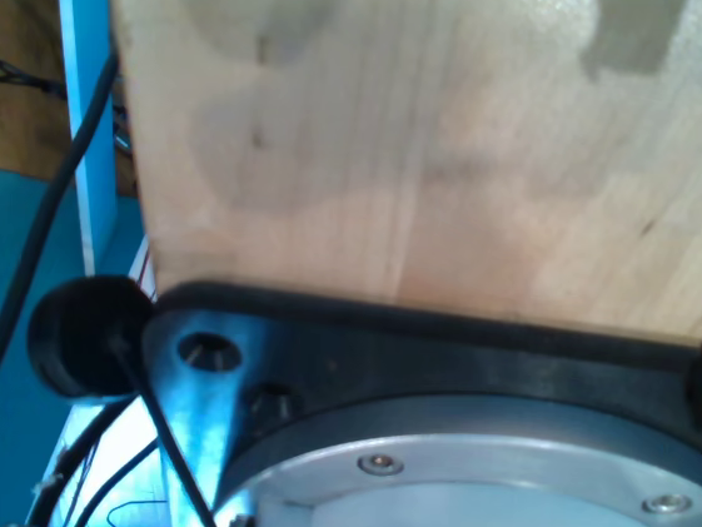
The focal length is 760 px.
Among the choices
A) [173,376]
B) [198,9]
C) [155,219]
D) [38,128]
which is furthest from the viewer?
[38,128]

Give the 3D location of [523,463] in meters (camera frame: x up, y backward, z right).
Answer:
(-0.036, -0.137, 0.031)

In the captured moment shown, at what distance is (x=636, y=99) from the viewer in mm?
96

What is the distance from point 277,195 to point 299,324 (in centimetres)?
2.5

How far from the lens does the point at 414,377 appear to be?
13.4 centimetres

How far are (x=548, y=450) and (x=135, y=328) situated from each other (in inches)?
3.06

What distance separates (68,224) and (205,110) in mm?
1281

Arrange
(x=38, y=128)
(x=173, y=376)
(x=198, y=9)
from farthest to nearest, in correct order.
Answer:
(x=38, y=128) → (x=173, y=376) → (x=198, y=9)

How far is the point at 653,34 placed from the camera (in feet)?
0.29

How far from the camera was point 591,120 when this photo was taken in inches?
3.89

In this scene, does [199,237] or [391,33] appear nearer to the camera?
[391,33]

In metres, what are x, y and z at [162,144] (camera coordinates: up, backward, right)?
(0.017, -0.107, -0.026)

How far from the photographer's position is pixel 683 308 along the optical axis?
122 millimetres

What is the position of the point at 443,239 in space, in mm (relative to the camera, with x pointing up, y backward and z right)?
(4, -116, 14)

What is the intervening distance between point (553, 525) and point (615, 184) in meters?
0.06

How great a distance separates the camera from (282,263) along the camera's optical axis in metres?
0.12

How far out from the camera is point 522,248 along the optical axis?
116mm

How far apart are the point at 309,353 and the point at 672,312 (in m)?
0.06

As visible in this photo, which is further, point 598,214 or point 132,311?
point 132,311

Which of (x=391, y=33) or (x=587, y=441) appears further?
(x=587, y=441)

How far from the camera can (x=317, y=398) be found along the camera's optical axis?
14.1cm

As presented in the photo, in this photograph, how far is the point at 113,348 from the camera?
5.45 inches

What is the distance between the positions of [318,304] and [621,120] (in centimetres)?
5.5
